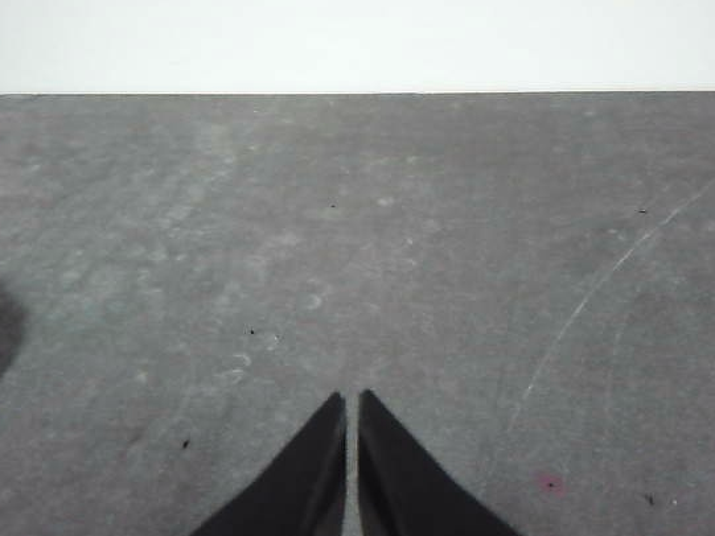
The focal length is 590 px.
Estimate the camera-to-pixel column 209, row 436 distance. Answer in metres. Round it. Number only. 0.27
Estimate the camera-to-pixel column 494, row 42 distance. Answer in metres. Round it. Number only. 0.67
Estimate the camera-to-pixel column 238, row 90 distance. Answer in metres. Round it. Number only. 0.72
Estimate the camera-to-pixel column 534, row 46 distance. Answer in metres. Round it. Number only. 0.66
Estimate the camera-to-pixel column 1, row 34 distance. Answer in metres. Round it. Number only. 0.72
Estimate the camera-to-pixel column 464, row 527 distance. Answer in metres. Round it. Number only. 0.07
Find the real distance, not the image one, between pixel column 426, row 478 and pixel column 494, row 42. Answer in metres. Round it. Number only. 0.66
